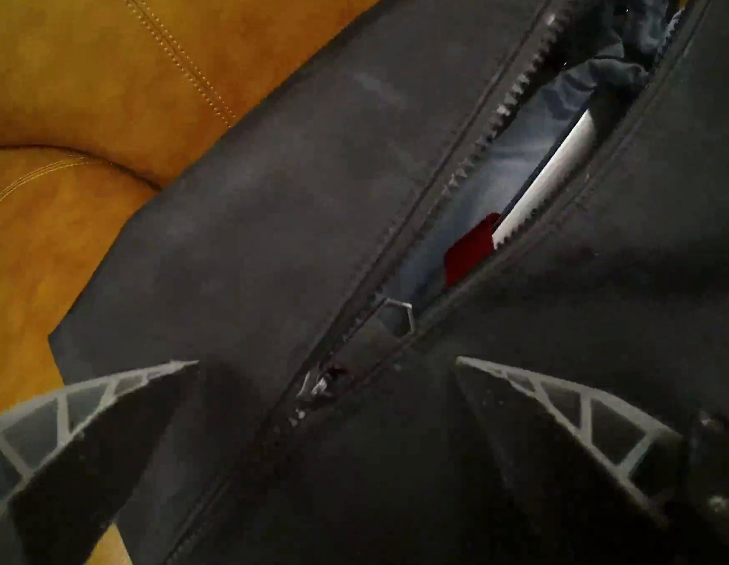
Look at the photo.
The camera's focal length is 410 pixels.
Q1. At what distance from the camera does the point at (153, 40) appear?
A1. ~32.0 cm

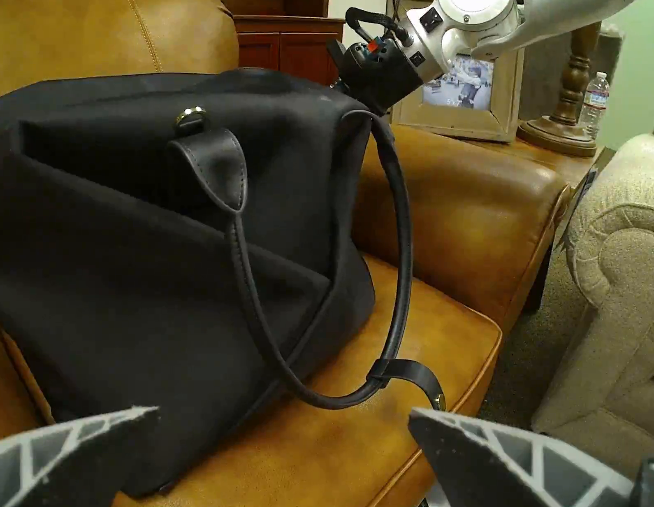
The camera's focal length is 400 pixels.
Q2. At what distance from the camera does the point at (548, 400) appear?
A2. ~85.3 cm

